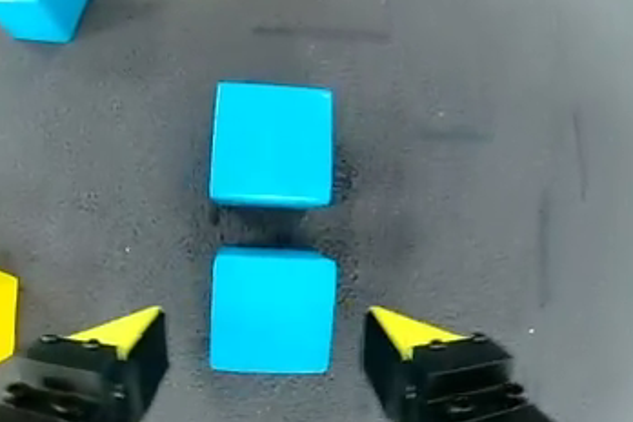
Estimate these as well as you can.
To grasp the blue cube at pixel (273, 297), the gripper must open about 2.9 centimetres.
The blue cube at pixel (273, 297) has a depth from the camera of 8.8 centimetres.
